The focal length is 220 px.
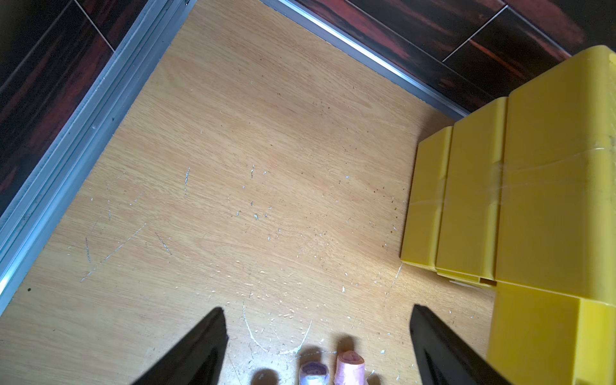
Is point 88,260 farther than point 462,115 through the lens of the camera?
No

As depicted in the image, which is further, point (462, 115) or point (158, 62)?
point (462, 115)

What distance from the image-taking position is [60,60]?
0.829ft

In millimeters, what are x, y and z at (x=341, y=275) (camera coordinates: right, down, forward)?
(40, 114, 329)

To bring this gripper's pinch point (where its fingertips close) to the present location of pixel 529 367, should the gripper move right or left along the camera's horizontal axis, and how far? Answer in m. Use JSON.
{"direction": "right", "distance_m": 0.165}

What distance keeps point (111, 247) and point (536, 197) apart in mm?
455

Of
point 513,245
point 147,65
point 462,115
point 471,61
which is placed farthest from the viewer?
point 462,115

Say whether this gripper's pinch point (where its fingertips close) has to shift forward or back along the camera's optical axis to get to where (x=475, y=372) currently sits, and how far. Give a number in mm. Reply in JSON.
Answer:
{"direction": "back", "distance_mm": 41}

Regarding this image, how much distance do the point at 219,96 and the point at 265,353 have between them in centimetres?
34.5

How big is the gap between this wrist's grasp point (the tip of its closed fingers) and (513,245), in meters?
0.213

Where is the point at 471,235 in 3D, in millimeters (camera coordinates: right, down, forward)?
(175, 42, 242)

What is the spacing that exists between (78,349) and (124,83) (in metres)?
0.309

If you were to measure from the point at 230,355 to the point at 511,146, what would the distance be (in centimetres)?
40.3

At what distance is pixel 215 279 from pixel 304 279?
0.394 feet

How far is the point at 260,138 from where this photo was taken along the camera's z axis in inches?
12.87

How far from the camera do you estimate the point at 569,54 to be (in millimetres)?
297

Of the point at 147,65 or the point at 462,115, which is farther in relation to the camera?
the point at 462,115

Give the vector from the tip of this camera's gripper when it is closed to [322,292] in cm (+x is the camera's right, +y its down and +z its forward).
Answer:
(1.0, 8.4, 22.3)

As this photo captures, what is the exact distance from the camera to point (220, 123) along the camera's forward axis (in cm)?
31.5

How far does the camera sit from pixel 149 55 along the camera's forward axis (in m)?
0.307

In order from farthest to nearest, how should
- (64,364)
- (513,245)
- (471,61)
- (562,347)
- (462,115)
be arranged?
(462,115)
(471,61)
(64,364)
(513,245)
(562,347)

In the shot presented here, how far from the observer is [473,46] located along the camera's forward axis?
1.104ft

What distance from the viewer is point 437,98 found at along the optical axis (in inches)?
17.28

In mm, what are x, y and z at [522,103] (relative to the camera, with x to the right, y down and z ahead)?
(225, -94, 235)

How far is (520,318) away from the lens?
0.182 metres

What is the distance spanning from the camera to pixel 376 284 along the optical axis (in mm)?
342

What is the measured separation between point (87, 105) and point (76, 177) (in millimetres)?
95
